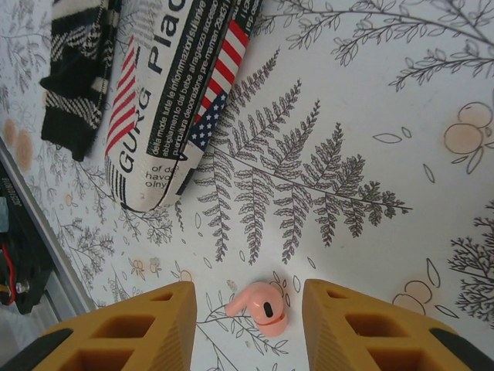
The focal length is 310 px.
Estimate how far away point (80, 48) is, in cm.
20.0
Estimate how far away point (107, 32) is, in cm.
19.0
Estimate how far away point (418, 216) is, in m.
0.103
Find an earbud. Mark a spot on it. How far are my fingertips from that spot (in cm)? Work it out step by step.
Where the fingertips would meet: at (249, 295), depth ≈ 9.4 cm
Earbud: at (263, 301), depth ≈ 12.5 cm
Forward = object depth - fingertip depth = 12.5 - 9.4 = 3.1 cm
Right of the fingertips ≈ 0.6 cm
Down from the fingertips ≈ 1.4 cm
Distance = √(forward² + right² + down²) = √(3.1² + 0.6² + 1.4²) = 3.5 cm
